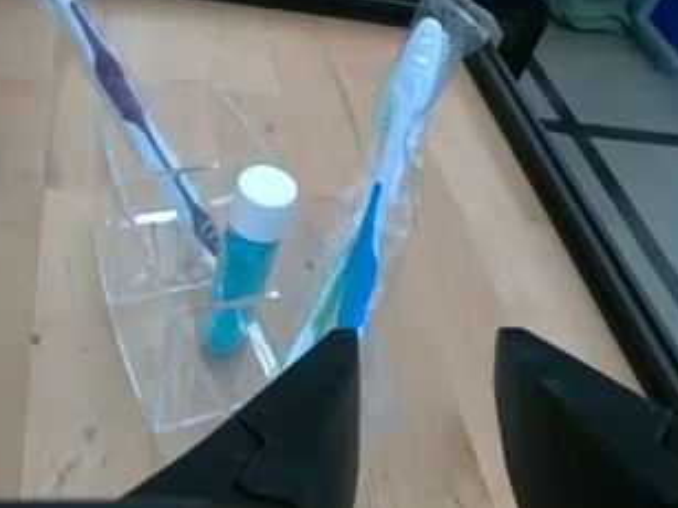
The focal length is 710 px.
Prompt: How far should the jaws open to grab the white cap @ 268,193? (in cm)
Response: About 2.1 cm

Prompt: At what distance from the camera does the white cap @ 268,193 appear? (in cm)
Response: About 26.0 cm

